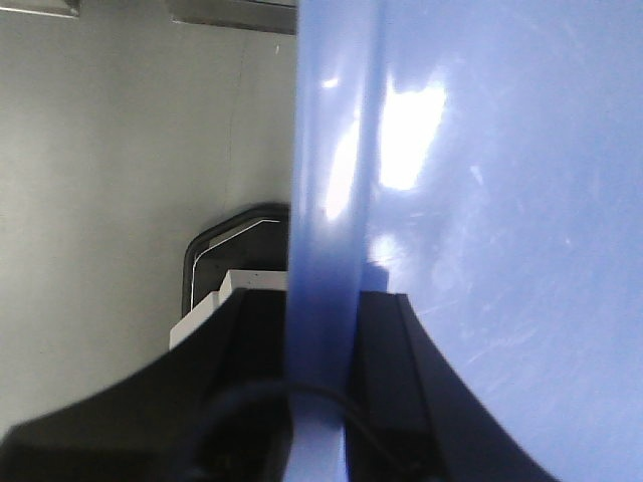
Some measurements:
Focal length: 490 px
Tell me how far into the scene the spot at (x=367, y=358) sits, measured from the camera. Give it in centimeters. 8.7
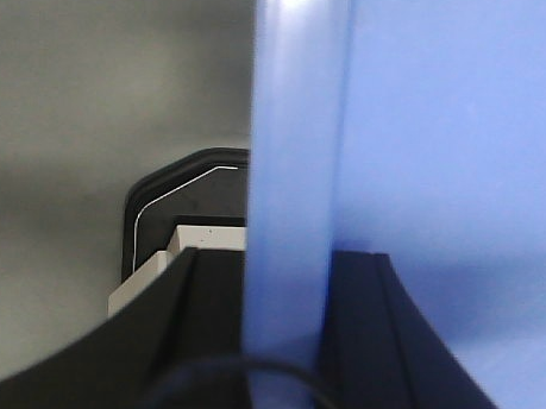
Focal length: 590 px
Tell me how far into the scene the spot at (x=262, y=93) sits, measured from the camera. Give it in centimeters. 8.7
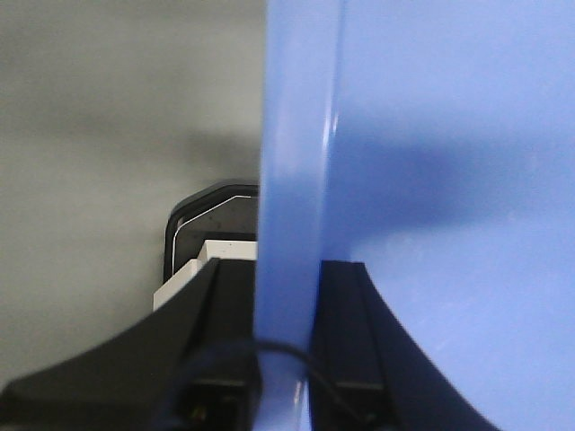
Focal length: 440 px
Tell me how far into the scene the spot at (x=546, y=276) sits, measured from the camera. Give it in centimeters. 15.0
